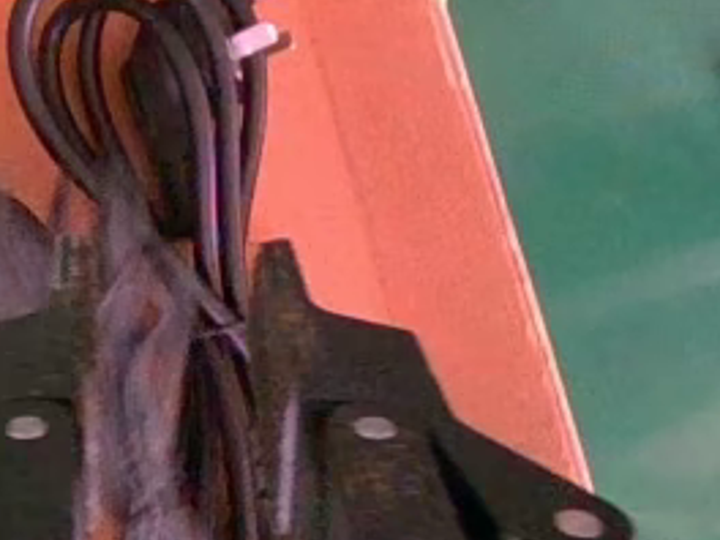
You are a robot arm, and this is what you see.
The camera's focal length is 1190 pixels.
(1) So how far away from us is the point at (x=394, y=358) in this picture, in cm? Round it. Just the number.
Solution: 12
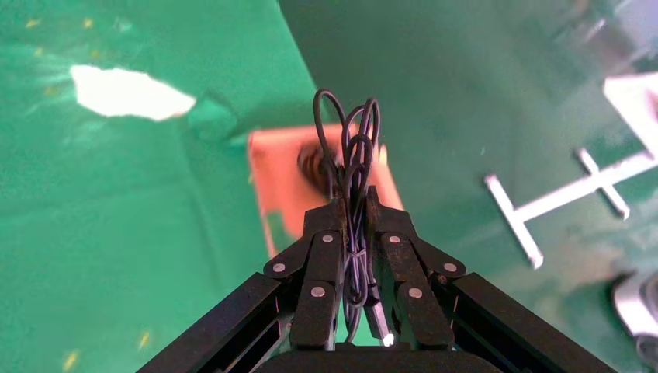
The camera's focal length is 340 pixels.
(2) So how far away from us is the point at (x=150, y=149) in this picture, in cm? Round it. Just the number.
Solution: 47
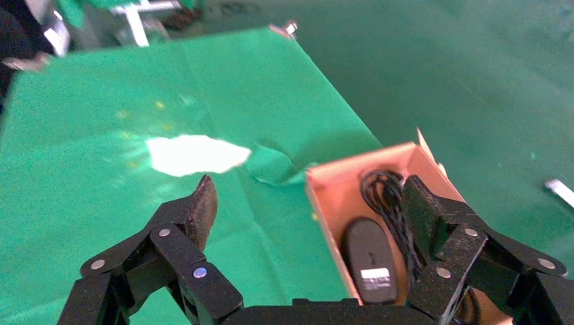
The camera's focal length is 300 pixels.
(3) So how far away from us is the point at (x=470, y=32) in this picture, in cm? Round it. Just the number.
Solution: 218
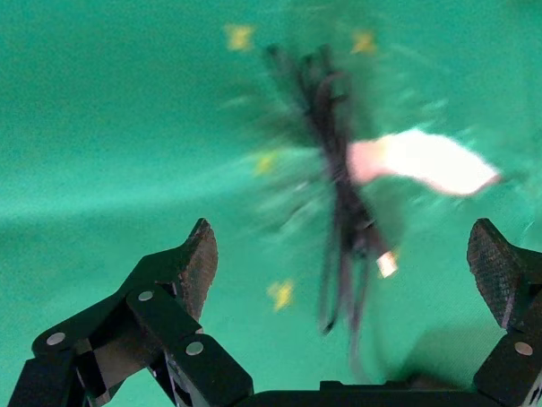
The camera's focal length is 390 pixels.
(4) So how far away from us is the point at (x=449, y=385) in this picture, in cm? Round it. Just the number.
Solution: 22
